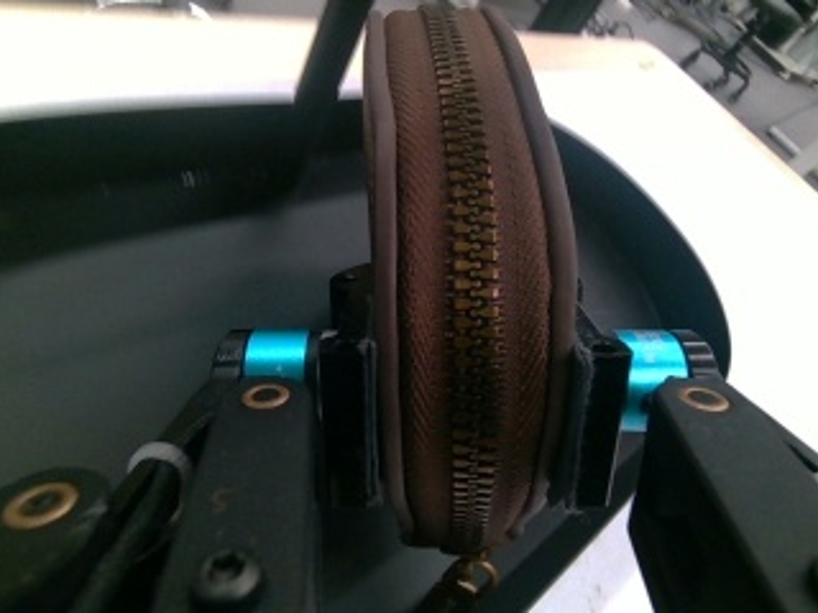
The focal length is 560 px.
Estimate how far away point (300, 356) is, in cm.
8.8
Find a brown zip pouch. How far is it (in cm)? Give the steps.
Pixel: (474, 264)
Endpoints: (377, 285), (576, 276)
Apparent span = √((576 - 377)² + (285 - 276)²) = 199 px
Physical span ≈ 3.0 cm
Distance = focal length · physical span / apparent span = 560 · 3.0 / 199 = 8.4 cm
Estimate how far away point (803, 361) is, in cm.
28.7
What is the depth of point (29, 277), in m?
0.140
